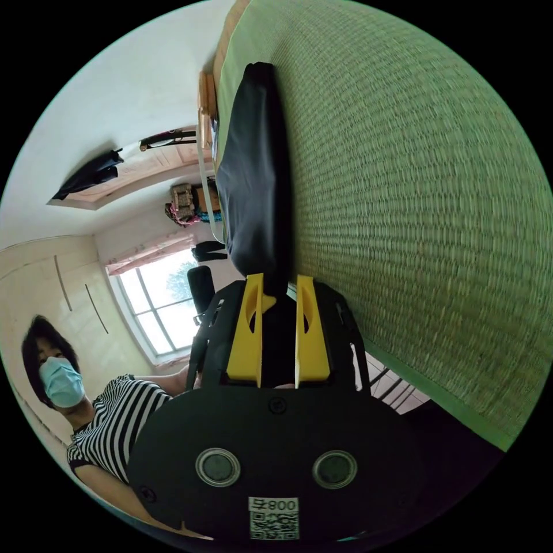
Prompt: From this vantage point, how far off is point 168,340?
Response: 123.5 in.

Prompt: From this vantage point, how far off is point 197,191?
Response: 72.2 in.

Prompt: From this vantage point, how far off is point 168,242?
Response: 91.8 in.

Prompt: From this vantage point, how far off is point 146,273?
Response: 100.1 in.

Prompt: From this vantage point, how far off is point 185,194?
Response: 67.3 in.

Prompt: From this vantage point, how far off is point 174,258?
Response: 105.0 in.

